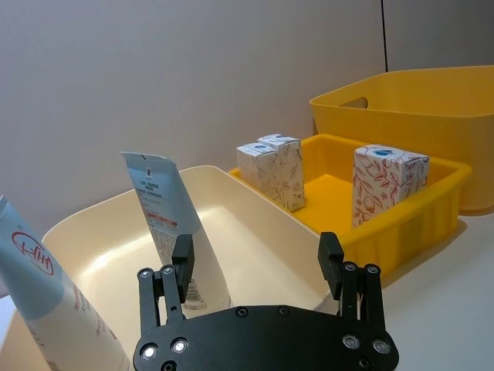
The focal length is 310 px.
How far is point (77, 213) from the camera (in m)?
0.427
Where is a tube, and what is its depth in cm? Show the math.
Position in the image: (74, 340)
Edge pixels: (21, 316), (70, 279)
Span in the image = sqrt((70 - 21)**2 + (316 - 279)**2) = 61 px
Real span ~ 4.0 cm
Distance from the camera = focal length * real span / span in the image = 310 * 4.0 / 61 = 20.3 cm
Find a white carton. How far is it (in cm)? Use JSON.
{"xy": [289, 148], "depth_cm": 39.2}
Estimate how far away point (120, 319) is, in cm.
32.8
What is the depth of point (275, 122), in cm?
51.7
